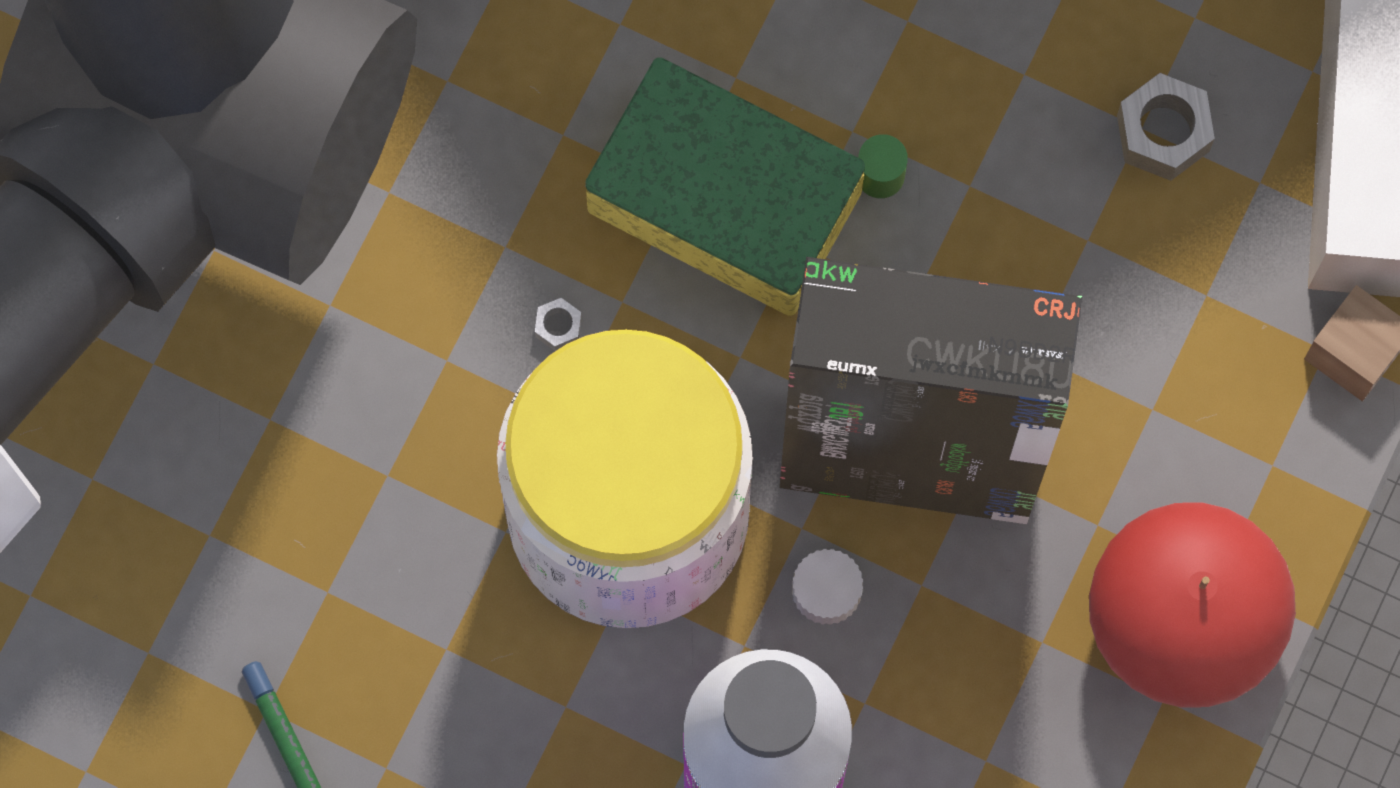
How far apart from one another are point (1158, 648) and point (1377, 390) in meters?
0.152

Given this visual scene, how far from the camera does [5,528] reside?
4.783 ft

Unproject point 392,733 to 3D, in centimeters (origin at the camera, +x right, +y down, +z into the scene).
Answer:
(-11.1, 12.3, 158.2)

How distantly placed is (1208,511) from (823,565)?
0.465 feet

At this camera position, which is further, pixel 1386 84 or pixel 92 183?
pixel 1386 84

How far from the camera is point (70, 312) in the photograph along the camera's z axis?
1470mm

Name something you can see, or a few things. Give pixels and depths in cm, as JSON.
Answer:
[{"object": "nut", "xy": [557, 309], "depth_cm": 161.4}, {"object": "sponge", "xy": [723, 185], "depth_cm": 159.4}]

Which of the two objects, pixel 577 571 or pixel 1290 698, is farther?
pixel 1290 698

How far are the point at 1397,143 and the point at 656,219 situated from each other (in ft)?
0.885

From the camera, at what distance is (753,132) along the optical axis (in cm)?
159.9

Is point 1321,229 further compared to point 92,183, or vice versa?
point 1321,229

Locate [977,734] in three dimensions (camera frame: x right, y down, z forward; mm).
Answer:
(100, 123, 1582)

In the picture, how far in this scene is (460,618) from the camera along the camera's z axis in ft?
5.222

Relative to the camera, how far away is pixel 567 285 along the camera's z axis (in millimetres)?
1622

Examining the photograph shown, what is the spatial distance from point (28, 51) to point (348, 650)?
258mm

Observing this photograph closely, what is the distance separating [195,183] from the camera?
1.476 meters

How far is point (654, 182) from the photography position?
1594 millimetres

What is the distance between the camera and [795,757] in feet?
4.697
